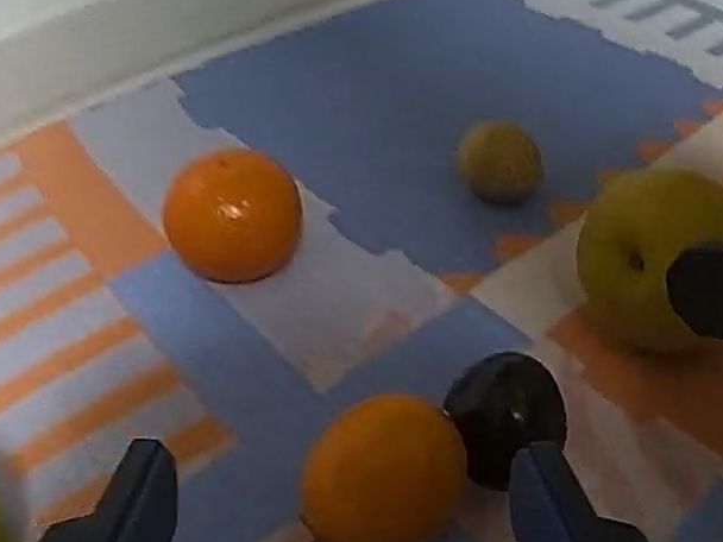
Sweeping your eyes across this photo in one direction, from which side, left or right, should you start so that the yellow-green fruit seen at column 645, row 215 is seen before the small yellow fruit seen at column 500, row 162? Answer in JSON.
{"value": "right"}
If you stood facing the lens, would the yellow-green fruit seen at column 645, row 215 be on your right compared to the small yellow fruit seen at column 500, row 162? Answer in JSON.
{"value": "no"}
